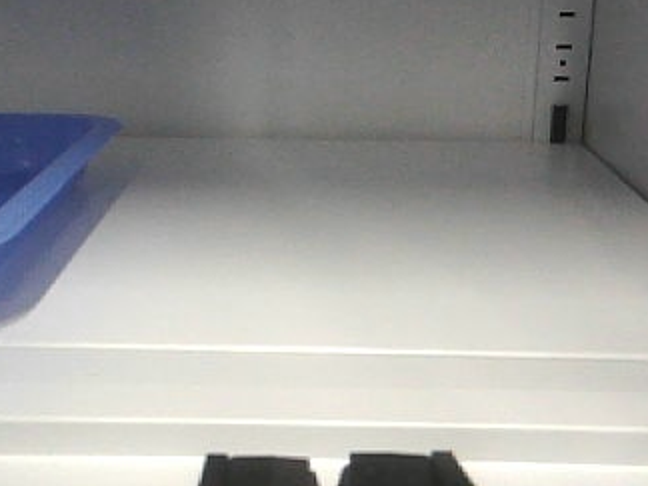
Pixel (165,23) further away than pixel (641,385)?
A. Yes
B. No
A
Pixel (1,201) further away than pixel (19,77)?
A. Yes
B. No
B
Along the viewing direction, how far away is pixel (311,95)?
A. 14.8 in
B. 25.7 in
B
